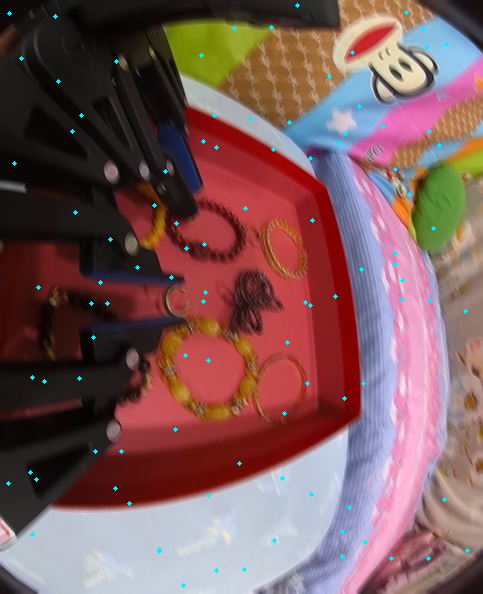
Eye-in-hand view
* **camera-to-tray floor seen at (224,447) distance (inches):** 5
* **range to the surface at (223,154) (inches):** 7
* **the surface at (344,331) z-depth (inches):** 8
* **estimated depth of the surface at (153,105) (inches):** 4
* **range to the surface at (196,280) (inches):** 6
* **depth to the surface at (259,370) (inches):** 7
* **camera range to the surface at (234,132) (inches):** 6
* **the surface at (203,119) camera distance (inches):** 6
